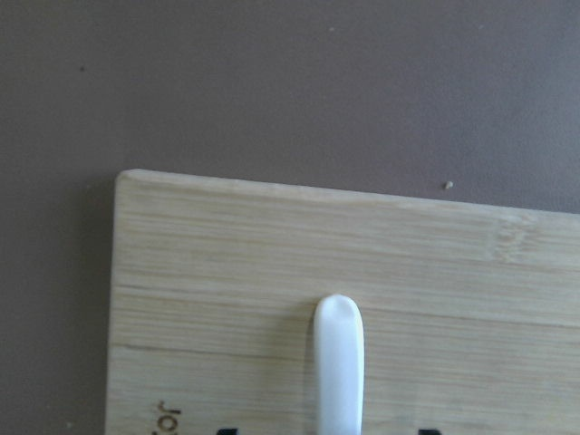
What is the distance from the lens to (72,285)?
6.65 inches

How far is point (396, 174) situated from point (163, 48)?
101 millimetres

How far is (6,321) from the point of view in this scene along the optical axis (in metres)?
0.171

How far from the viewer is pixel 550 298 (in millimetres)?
158

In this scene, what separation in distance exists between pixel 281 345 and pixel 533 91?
13.8 cm

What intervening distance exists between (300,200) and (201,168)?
0.139 ft

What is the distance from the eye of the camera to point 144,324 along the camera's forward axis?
0.154 metres

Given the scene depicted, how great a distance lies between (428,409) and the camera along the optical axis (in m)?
0.163

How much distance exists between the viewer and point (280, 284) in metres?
0.153

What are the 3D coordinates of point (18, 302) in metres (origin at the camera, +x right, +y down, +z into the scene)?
(-0.111, 0.035, 0.170)

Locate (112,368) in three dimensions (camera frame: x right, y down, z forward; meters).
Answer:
(-0.066, 0.057, 0.156)

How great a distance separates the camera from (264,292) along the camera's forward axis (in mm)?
154

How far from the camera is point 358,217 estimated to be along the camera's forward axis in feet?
0.497

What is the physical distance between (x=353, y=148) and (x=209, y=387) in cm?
10.7

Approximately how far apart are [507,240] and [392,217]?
1.74 inches

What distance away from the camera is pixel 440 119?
0.537 feet

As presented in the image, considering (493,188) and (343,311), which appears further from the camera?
(493,188)

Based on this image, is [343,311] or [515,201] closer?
[343,311]

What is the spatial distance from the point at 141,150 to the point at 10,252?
2.65 inches

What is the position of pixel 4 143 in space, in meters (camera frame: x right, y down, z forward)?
(-0.109, -0.028, 0.160)
